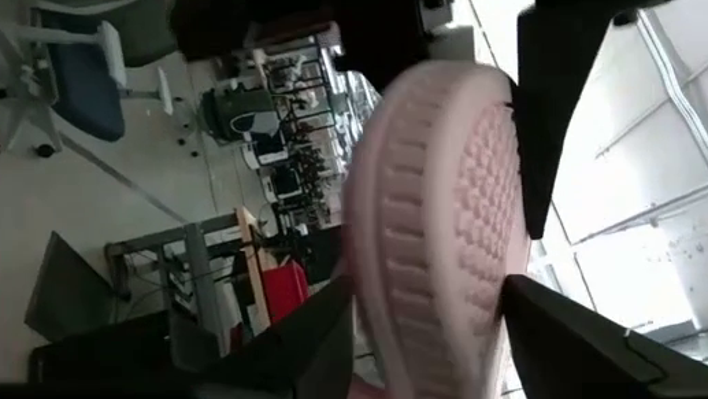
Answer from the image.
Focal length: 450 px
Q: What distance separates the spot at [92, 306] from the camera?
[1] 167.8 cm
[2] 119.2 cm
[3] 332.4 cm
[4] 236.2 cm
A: 4
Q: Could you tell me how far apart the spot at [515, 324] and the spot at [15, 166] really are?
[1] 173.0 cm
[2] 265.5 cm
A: 2
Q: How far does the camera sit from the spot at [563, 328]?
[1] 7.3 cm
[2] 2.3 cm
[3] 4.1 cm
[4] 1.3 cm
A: 1
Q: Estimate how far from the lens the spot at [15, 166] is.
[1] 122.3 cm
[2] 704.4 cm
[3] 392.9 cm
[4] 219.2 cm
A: 4
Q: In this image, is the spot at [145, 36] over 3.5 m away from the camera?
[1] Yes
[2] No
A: 2
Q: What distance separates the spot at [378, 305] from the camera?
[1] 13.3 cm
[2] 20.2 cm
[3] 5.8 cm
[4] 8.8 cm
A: 4
